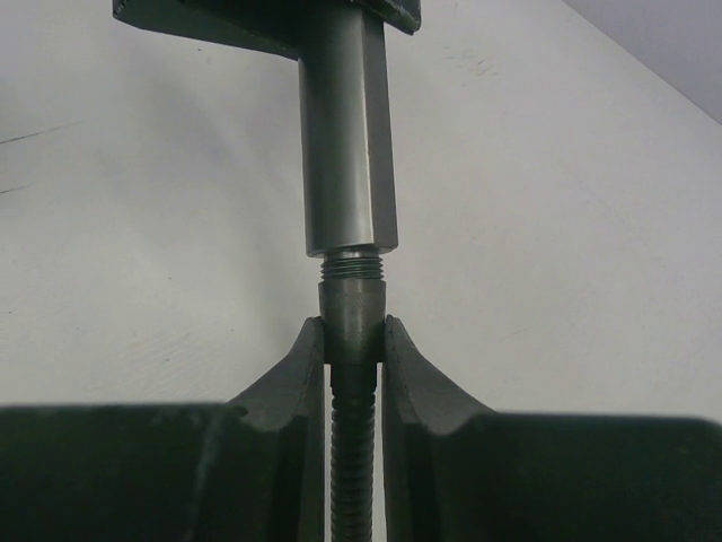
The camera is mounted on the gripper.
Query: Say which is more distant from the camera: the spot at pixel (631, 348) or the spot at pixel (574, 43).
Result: I think the spot at pixel (574, 43).
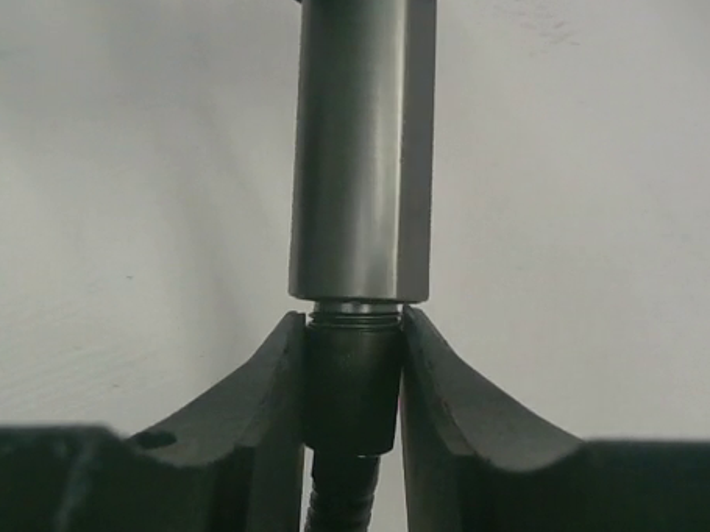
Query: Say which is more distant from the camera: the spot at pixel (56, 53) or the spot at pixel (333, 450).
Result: I think the spot at pixel (56, 53).
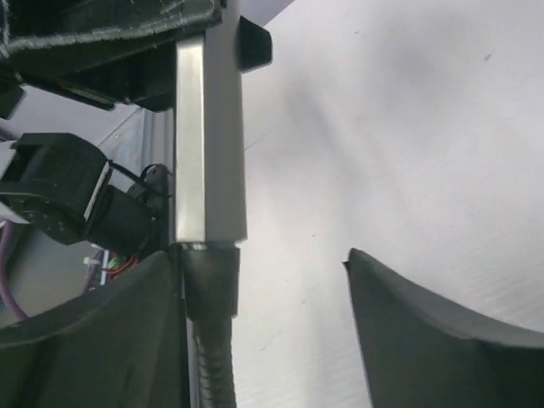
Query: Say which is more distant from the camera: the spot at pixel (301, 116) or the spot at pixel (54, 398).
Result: I think the spot at pixel (301, 116).
